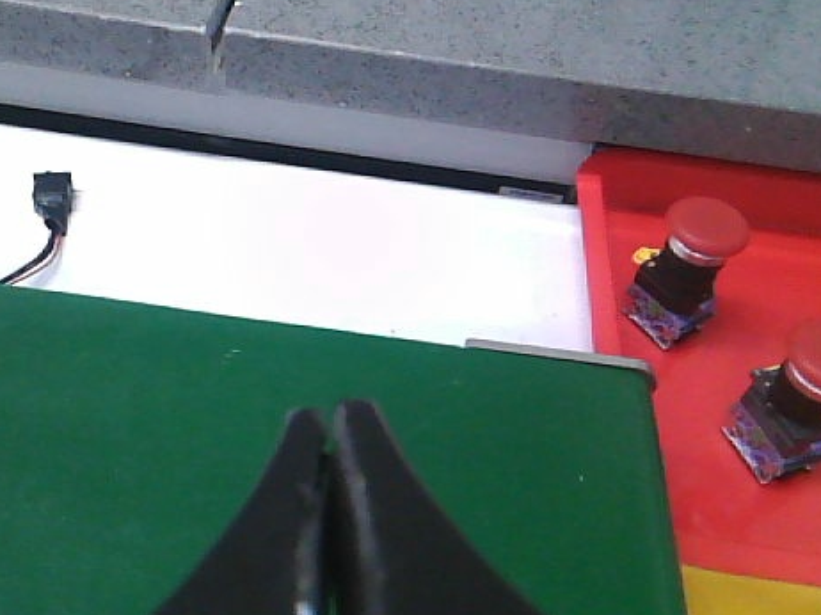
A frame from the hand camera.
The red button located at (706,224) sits 13.6 inches from the gripper's fingertips.
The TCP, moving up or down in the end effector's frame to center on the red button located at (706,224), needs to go 2.7 inches down.
